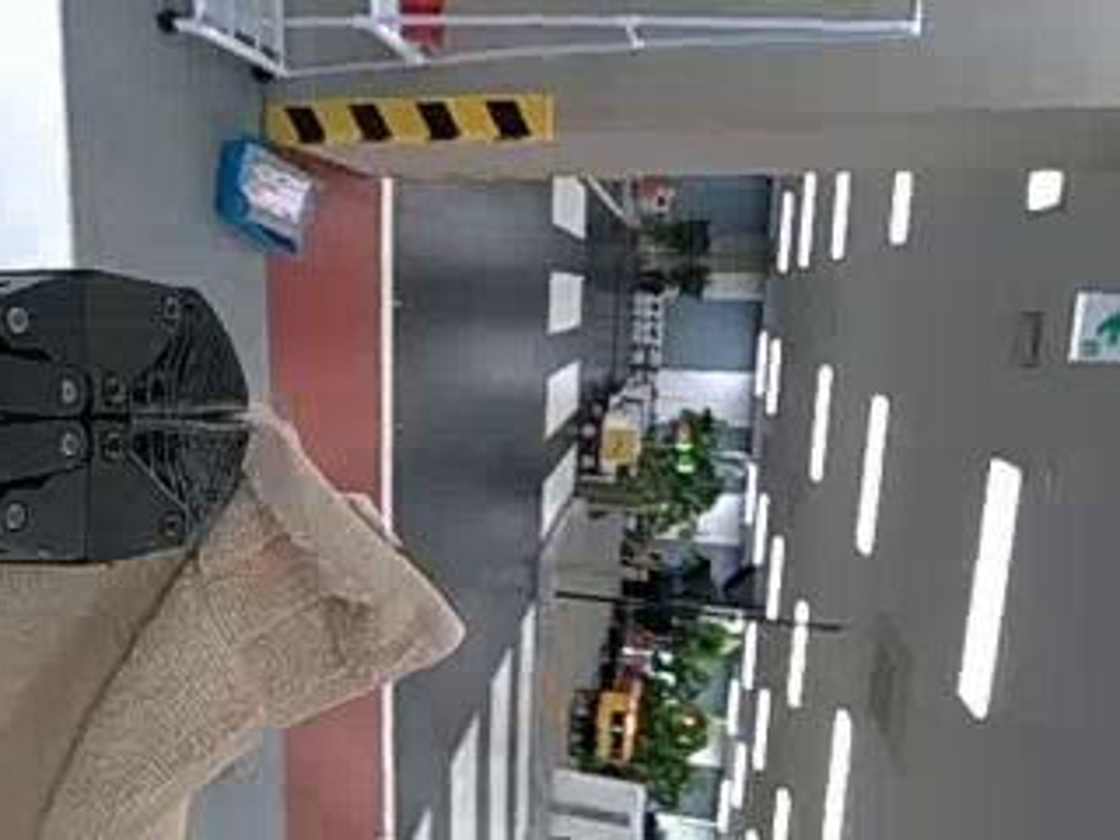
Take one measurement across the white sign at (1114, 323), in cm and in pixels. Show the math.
Real size ≈ 21.6 cm
Opposite edges: (1112, 361), (1117, 295)
Size in pixels = sqrt((1117 - 1112)^2 + (361 - 295)^2) = 66 px
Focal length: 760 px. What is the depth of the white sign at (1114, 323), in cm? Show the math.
Depth = focal length * real size / size in pixels = 760 * 21.6 / 66 = 248.7 cm
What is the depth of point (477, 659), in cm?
486.0
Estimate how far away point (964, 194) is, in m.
4.360
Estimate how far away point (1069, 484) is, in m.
2.983
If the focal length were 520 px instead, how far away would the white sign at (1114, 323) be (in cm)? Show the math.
Depth = focal length * real size / size in pixels = 520 * 21.6 / 66 = 170.2 cm
